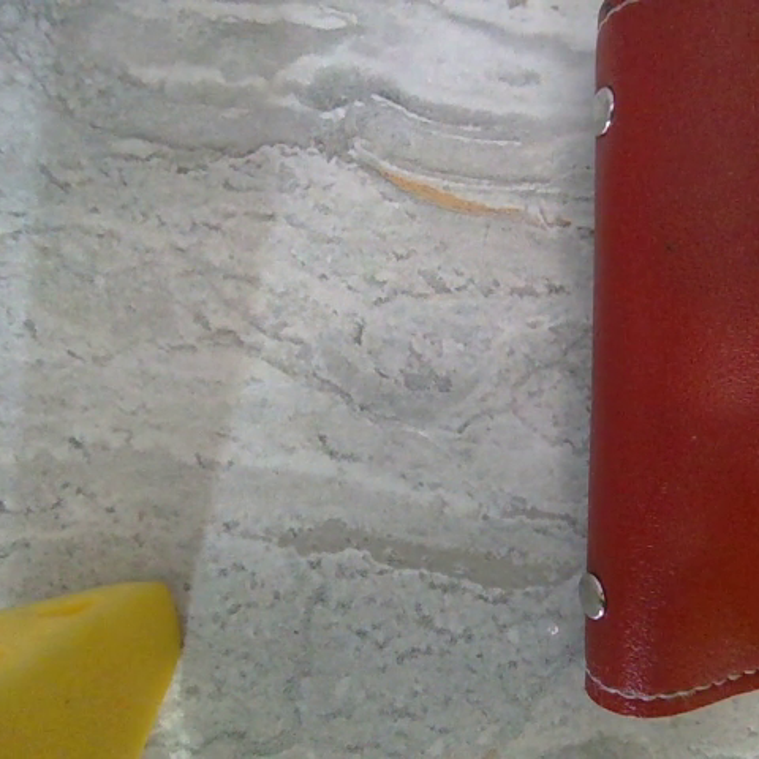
How close are the fingertips to the round metal stud at pixel <590, 589>, distance-wise (inches)? Reply in plain English.
About 0.7 inches from the round metal stud at pixel <590, 589>.

